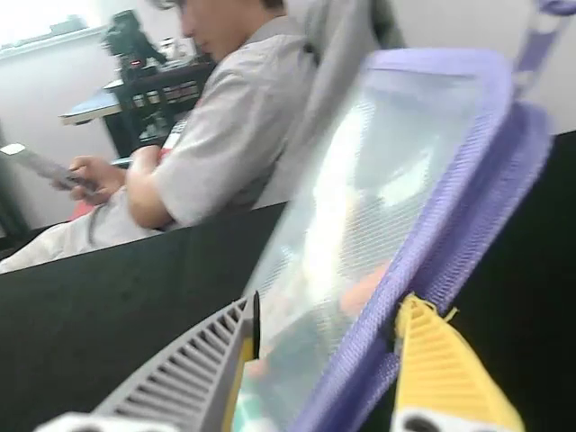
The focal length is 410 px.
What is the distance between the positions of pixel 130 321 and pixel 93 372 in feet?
0.163

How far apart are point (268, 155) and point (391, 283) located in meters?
0.422

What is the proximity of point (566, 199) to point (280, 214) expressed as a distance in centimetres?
26.3

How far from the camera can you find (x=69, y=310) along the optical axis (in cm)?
37.9

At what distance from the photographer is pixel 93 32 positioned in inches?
80.54

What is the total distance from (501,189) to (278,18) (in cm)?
57.2

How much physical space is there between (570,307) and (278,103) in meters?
0.388

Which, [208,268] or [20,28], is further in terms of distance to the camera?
[20,28]

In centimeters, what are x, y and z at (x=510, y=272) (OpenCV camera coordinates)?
(17.0, 4.4, 30.1)

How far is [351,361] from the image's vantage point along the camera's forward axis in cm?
13.2

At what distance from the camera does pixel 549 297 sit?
274 mm

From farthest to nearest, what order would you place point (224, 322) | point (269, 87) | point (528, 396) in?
1. point (269, 87)
2. point (528, 396)
3. point (224, 322)

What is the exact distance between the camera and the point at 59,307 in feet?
1.270

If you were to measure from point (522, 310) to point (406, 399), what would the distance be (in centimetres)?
22.8

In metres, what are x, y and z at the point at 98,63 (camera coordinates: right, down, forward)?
(-0.918, -0.757, 2.099)

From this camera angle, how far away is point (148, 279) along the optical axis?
39.4 centimetres

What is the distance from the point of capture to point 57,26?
2123 mm

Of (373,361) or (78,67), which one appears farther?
(78,67)

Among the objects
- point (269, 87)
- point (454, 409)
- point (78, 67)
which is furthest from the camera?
point (78, 67)

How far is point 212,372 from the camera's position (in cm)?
9.2

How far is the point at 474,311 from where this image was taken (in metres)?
0.278

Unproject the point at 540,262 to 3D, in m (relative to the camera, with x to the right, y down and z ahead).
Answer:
(0.193, 0.037, 0.303)

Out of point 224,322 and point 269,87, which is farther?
point 269,87
